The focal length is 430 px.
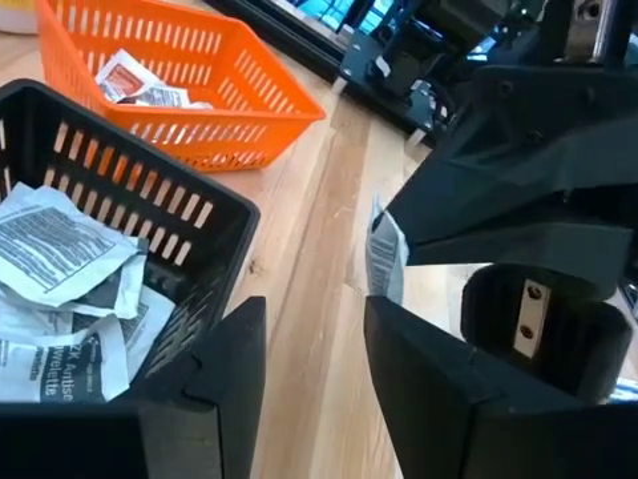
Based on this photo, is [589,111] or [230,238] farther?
[230,238]

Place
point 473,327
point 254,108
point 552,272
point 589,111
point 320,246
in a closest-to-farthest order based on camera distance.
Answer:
point 589,111
point 552,272
point 473,327
point 320,246
point 254,108

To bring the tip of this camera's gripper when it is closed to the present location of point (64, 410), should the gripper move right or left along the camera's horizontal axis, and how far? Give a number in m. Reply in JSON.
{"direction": "left", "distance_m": 0.020}

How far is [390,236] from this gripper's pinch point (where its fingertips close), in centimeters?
3.5

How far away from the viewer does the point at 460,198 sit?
0.133m

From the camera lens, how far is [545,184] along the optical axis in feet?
0.437

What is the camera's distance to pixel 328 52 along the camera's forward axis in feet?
1.716

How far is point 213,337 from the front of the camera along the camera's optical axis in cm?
7.8

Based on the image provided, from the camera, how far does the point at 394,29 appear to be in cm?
48.6

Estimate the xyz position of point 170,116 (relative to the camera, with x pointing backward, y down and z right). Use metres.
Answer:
(-0.204, -0.060, -0.072)

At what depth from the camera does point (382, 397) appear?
96mm

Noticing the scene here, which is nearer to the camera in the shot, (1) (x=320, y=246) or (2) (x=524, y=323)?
(2) (x=524, y=323)

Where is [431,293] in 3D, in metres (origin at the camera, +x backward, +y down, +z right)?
(-0.330, 0.040, 0.083)

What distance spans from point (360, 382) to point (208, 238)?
114mm

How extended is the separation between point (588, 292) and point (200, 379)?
13.9 cm

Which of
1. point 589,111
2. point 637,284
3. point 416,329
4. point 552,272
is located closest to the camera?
point 416,329

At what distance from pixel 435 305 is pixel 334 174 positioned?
0.440ft

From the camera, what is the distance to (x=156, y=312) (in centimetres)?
18.5

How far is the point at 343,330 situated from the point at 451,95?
399 mm

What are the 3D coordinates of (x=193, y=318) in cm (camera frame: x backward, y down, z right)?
(-15.8, 3.0, -4.7)

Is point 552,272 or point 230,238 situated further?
point 230,238

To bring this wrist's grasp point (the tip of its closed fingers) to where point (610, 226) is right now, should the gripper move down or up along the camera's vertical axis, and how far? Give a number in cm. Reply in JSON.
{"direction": "up", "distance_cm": 2.4}

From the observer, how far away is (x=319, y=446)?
0.198 m

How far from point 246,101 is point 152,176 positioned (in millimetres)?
161

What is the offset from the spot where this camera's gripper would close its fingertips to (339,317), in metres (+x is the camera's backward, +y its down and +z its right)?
(-0.151, 0.027, 0.012)

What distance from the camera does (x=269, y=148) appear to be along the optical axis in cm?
29.1

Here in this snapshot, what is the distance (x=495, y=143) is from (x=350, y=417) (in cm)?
14.9
